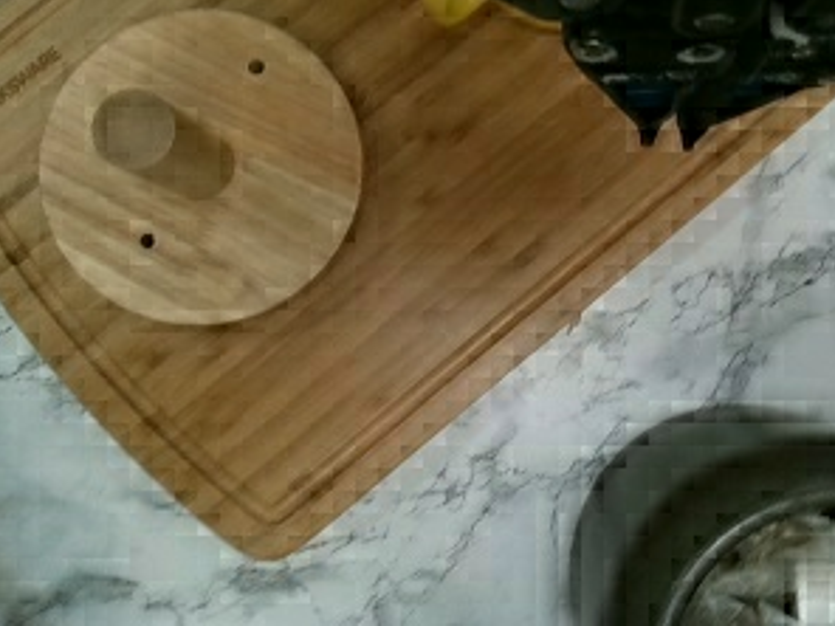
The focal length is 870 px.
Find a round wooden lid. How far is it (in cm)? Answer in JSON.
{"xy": [201, 145], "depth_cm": 35.1}
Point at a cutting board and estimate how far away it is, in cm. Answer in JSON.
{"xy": [272, 407], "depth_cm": 40.5}
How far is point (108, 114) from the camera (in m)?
0.322
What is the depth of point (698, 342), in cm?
42.3
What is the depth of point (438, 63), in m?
0.416
